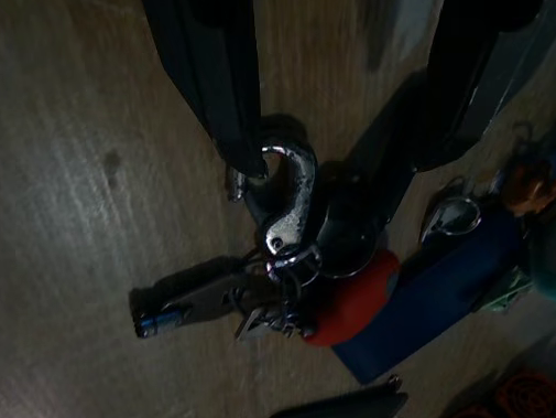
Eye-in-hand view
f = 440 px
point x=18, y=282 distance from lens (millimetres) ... 113
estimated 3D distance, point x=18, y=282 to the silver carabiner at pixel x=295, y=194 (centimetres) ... 7.6
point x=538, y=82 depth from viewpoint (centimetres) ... 16.3
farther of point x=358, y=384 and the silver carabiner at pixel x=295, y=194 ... point x=358, y=384
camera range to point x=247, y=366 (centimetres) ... 18.3
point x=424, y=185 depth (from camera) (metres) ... 0.169
